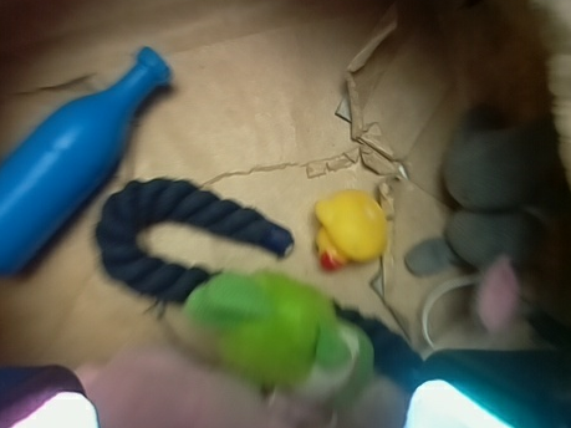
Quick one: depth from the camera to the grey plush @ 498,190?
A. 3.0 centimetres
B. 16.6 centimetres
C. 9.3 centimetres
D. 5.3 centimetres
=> B.
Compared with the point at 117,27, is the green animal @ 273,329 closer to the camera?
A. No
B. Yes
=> B.
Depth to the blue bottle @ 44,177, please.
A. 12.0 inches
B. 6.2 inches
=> B.
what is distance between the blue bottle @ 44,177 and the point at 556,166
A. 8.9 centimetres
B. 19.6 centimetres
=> B.
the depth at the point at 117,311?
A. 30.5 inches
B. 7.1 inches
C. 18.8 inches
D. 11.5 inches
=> B.
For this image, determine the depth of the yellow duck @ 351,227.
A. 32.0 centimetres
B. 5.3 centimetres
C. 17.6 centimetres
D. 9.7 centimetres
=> C.
